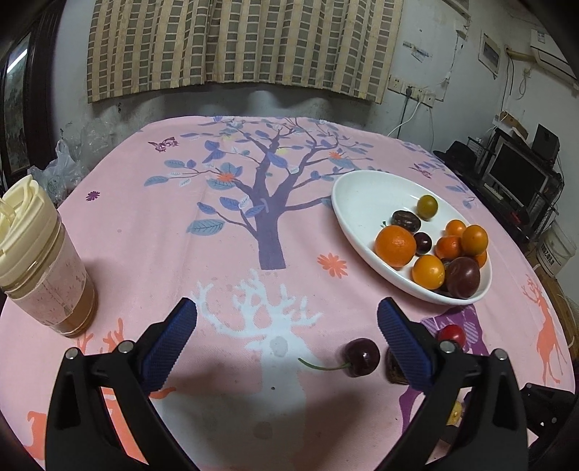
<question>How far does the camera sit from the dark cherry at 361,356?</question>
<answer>Approximately 13.6 cm.</answer>
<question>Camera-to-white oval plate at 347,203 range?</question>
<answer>Approximately 28.8 cm.</answer>
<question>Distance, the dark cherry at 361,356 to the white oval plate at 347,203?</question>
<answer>Approximately 20.3 cm.</answer>
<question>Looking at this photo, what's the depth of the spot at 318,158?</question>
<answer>Approximately 40.5 cm.</answer>
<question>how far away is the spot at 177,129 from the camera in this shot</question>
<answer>Approximately 43.7 cm.</answer>
